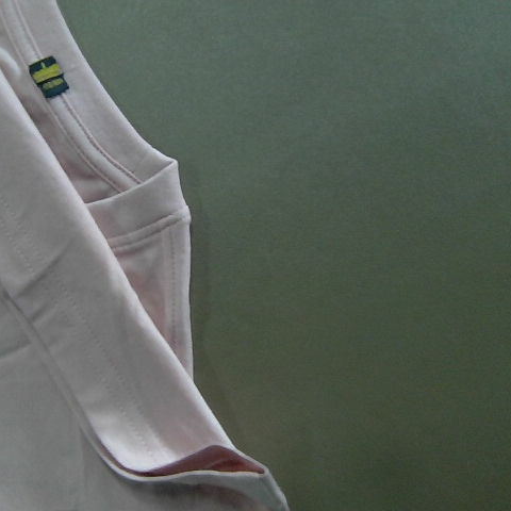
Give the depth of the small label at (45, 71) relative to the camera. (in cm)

20.6 centimeters

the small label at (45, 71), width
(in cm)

1.2 centimeters

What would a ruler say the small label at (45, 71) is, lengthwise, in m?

0.017 meters

